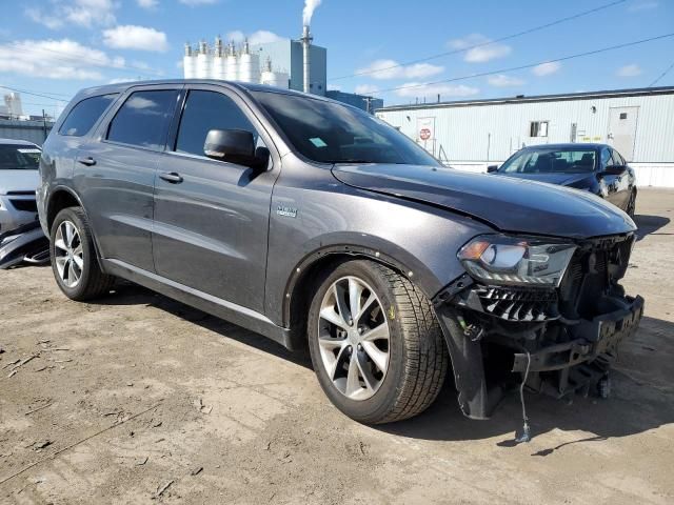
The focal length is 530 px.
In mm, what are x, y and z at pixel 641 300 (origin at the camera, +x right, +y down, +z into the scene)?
(1699, 267, 2973)

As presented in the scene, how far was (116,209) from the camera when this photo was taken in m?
4.10

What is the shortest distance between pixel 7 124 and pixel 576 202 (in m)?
40.3

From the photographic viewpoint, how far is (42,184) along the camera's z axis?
5012 mm

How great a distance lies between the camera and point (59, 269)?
4918mm

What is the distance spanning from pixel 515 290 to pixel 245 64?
43.1 m

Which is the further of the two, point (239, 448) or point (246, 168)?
point (246, 168)

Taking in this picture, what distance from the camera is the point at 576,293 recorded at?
8.43 ft

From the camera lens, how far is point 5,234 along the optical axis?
6754 mm

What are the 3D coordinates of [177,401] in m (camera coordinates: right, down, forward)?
(-0.89, 0.83, 2.98)

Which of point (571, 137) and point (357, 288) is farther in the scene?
point (571, 137)

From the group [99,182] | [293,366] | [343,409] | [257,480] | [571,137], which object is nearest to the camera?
[257,480]

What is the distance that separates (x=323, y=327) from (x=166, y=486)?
3.52ft

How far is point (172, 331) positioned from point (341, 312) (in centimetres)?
189

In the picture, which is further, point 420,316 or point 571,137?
point 571,137

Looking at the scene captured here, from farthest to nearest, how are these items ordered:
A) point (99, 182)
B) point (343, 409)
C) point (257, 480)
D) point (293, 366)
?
point (99, 182) > point (293, 366) > point (343, 409) > point (257, 480)

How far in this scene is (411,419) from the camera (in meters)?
2.84

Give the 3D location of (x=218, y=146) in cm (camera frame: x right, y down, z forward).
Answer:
(-66, -59, 296)

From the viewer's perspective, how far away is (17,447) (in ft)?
8.16

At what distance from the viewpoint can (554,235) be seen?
2342 millimetres

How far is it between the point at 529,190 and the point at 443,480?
1.48m

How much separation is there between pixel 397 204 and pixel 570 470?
56.5 inches

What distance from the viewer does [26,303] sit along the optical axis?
4.84 metres
